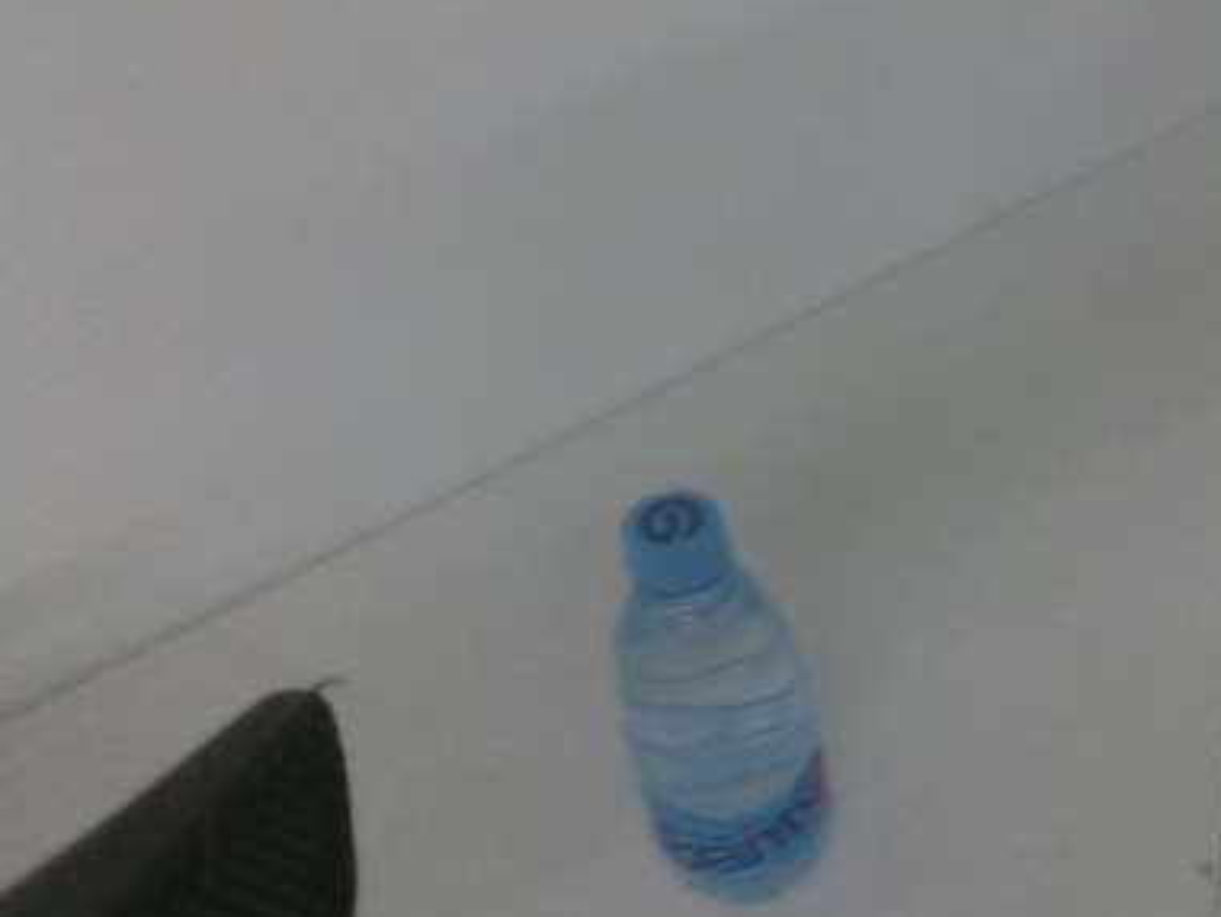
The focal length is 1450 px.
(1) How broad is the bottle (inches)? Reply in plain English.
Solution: The bottle: about 2.4 inches.
